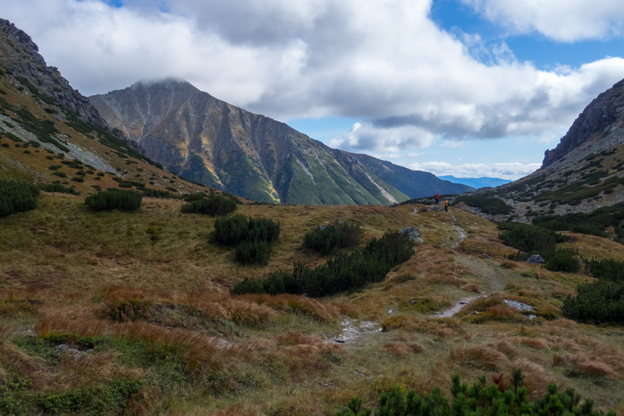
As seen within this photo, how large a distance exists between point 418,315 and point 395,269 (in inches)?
281

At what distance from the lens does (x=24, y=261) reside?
47.5ft

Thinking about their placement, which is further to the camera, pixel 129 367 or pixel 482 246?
pixel 482 246

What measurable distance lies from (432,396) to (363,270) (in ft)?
43.4

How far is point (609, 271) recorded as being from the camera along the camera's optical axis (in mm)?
17125

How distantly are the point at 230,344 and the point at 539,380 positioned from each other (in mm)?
7018

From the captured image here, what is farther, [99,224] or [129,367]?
[99,224]

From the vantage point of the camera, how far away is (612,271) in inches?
675

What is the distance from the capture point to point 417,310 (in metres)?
12.8

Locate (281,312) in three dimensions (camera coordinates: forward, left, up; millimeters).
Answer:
(11016, 1187, -4127)

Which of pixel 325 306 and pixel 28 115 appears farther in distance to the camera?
pixel 28 115

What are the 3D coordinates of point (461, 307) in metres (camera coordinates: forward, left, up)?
(13.15, -7.03, -4.68)

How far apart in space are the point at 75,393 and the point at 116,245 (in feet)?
57.6

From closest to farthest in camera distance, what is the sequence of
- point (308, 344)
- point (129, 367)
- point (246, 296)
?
point (129, 367) → point (308, 344) → point (246, 296)

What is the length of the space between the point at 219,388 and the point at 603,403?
24.5 ft

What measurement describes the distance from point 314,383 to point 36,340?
5467 mm

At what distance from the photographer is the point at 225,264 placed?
19281 mm

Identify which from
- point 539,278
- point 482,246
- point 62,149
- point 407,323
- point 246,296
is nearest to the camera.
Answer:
point 407,323

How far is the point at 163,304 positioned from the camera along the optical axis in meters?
8.70

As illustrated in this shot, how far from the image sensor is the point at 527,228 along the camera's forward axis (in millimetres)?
33250

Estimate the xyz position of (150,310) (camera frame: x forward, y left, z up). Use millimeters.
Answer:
(8211, 4751, -3009)

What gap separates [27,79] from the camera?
2724 inches

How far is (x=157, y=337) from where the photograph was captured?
20.2 ft
